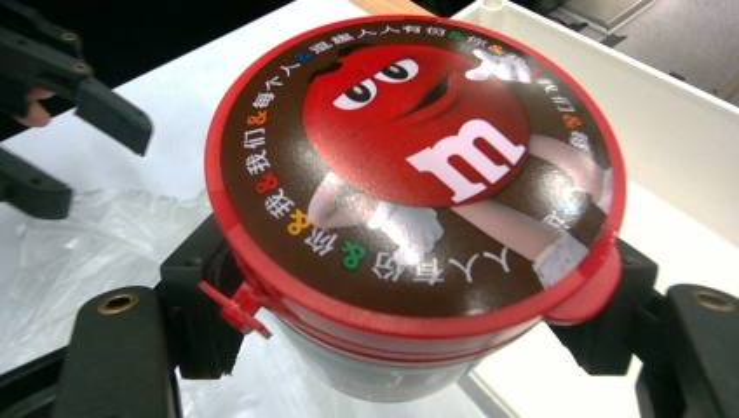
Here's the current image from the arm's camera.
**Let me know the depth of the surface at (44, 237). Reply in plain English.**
The camera is 10.6 in from the surface at (44, 237).

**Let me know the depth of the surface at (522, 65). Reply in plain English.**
The camera is 3.2 in from the surface at (522, 65).

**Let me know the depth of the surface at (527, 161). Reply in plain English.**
The camera is 2.6 in from the surface at (527, 161).

